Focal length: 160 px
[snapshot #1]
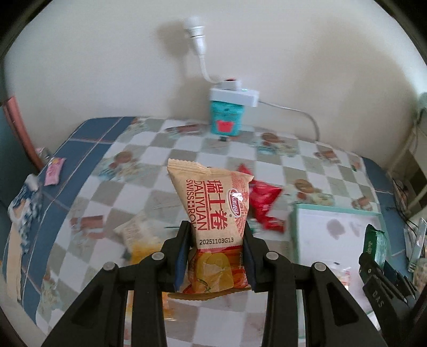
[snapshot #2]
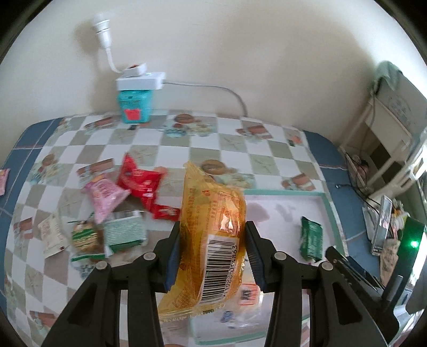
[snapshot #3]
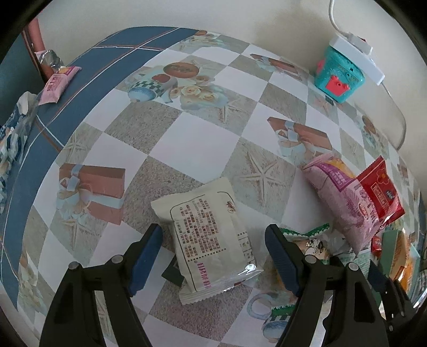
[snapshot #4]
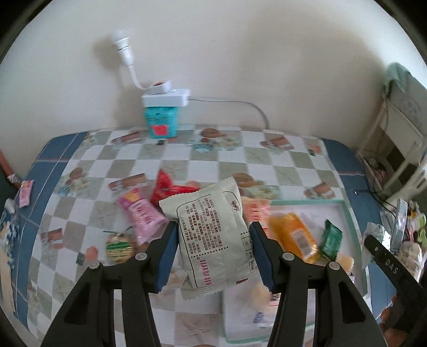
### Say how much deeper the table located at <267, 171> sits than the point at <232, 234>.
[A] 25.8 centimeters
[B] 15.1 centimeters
[A]

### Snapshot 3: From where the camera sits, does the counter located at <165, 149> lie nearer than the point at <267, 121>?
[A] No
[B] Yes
[B]

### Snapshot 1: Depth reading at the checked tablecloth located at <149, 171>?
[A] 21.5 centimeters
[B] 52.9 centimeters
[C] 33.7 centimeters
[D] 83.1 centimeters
[C]

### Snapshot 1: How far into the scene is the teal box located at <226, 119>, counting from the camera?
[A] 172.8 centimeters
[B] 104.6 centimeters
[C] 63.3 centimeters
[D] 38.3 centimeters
[D]

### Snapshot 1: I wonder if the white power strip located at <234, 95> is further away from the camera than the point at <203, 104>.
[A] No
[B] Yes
[A]

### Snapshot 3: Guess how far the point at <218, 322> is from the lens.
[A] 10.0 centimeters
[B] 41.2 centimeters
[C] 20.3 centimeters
[A]

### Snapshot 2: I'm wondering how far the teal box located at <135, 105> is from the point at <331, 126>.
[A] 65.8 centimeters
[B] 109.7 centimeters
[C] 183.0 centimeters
[A]

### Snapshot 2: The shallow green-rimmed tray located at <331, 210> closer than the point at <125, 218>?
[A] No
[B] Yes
[A]

